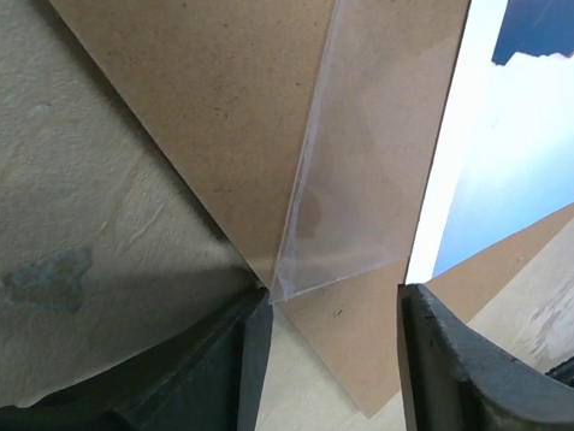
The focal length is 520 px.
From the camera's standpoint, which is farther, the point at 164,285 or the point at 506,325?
the point at 506,325

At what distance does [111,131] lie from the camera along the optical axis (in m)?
0.10

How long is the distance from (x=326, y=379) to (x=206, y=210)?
0.11m

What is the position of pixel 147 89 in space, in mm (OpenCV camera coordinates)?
(-25, -23, 97)

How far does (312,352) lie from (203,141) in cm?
10.4

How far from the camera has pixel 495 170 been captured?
18.7cm

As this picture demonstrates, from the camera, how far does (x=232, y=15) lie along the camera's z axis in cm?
9.8

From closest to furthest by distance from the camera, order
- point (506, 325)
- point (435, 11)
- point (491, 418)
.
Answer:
point (491, 418) < point (435, 11) < point (506, 325)

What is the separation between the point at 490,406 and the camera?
64 millimetres

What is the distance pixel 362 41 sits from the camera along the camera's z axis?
118mm

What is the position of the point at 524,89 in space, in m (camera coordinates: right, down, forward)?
(0.081, -0.043, 0.167)

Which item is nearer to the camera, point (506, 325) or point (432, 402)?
point (432, 402)

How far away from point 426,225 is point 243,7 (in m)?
0.11

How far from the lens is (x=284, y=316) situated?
0.17 metres

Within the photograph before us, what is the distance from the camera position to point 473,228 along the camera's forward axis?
0.668 feet

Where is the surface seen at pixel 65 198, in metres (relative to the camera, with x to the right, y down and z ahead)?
(-0.041, -0.003, 0.102)

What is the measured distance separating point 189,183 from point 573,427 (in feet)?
0.30

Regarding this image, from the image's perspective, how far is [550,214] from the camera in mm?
247

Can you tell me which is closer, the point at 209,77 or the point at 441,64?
the point at 209,77

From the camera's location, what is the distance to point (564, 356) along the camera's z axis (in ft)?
1.61

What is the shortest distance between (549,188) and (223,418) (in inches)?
7.35

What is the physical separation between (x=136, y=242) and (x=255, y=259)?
0.03m

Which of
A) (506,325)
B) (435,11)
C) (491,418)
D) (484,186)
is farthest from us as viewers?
(506,325)
